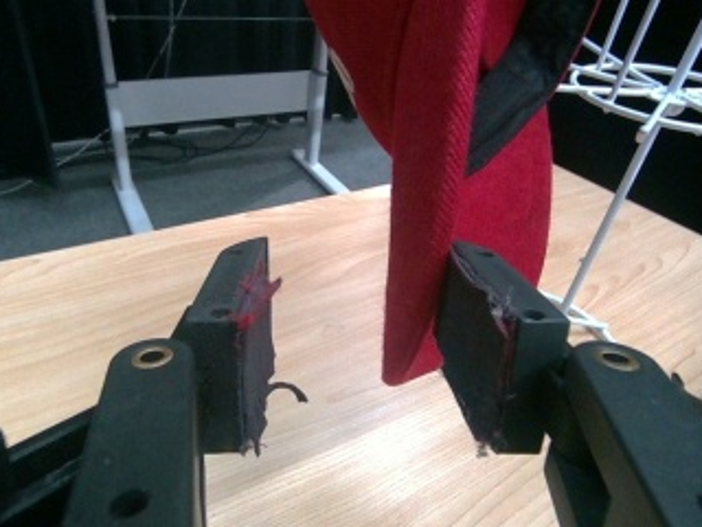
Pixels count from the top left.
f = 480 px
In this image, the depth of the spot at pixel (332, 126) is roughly 250 centimeters.
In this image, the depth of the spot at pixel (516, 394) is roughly 8 centimeters.
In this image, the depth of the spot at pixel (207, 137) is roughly 217 centimeters.
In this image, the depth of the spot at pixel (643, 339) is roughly 43 centimeters.
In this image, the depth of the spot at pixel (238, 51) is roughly 181 centimeters.
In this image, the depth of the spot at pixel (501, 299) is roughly 8 centimeters.
